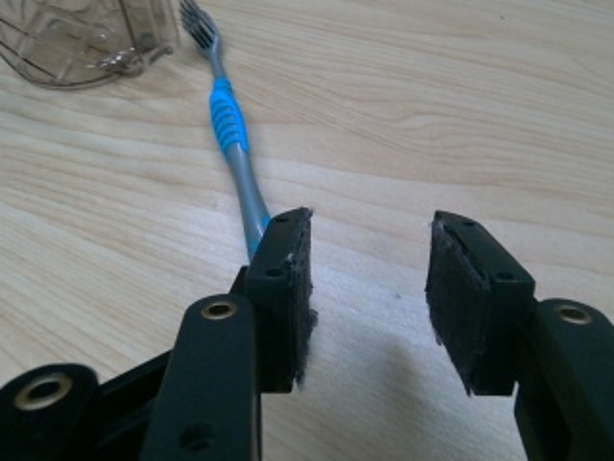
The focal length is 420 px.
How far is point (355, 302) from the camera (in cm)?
13.4
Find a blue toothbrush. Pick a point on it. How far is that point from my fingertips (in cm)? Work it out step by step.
Where the fingertips would meet: at (369, 254), depth ≈ 11.2 cm
Blue toothbrush: at (229, 123), depth ≈ 16.5 cm
Ahead = object depth - fingertip depth = 16.5 - 11.2 = 5.3 cm
Right of the fingertips ≈ -5.1 cm
Down from the fingertips ≈ -4.9 cm
Total distance = √(ahead² + right² + down²) = √(5.3² + (-5.1)² + (-4.9)²) = 8.8 cm
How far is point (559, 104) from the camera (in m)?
0.189
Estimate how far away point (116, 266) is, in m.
0.141
